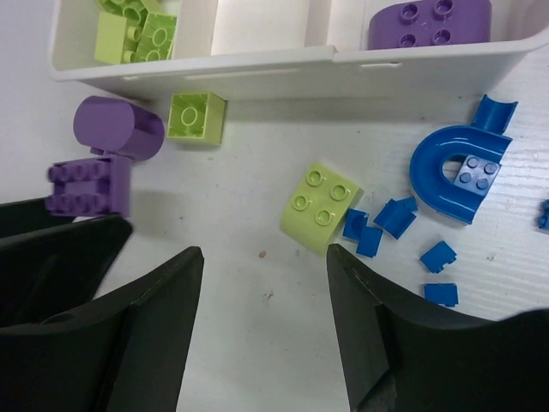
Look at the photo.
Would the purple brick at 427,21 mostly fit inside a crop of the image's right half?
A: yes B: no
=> A
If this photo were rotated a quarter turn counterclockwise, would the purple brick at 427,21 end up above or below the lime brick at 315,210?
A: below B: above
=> B
